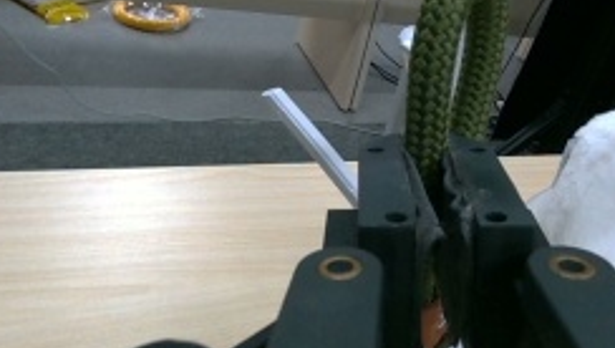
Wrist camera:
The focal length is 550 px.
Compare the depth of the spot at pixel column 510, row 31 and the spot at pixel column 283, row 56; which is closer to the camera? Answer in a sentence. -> Comparing the spot at pixel column 510, row 31 and the spot at pixel column 283, row 56, the smaller distance from the camera belongs to the spot at pixel column 510, row 31.
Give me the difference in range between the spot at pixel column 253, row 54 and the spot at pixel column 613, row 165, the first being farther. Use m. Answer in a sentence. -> The range offset of the spot at pixel column 253, row 54 beyond the spot at pixel column 613, row 165 is 1.86 meters.
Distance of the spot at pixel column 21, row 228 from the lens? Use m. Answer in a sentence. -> The spot at pixel column 21, row 228 is at a depth of 0.34 meters.
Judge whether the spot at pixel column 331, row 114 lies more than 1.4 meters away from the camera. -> yes
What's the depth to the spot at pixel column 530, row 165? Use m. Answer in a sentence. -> The distance from the camera to the spot at pixel column 530, row 165 is 0.51 meters.
